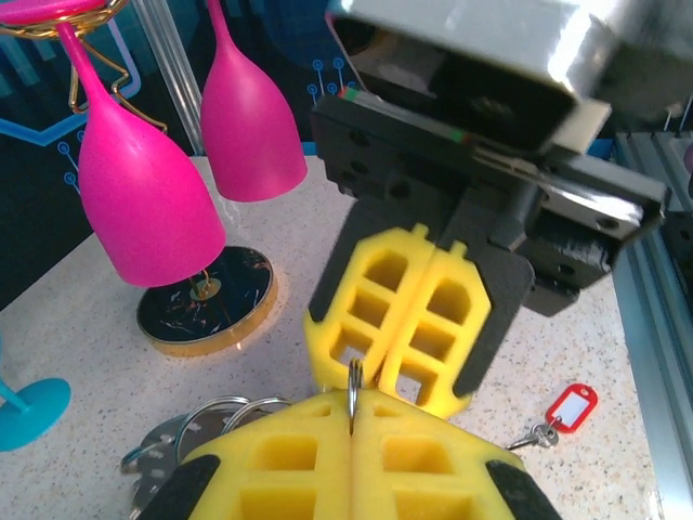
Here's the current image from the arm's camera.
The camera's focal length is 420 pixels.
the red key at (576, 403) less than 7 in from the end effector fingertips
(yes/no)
No
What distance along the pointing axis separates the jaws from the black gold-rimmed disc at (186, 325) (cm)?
That'd be 28.1 cm.
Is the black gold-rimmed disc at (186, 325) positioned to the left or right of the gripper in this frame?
Hmm, left.
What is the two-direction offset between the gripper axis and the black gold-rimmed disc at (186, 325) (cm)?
It's 17.0 cm left and 18.2 cm down.
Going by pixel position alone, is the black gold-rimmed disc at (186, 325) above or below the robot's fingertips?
The black gold-rimmed disc at (186, 325) appears above the robot's fingertips in the image.
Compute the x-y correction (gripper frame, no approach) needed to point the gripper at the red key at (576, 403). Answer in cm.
The gripper should go 17.2 cm right and 17.1 cm down.
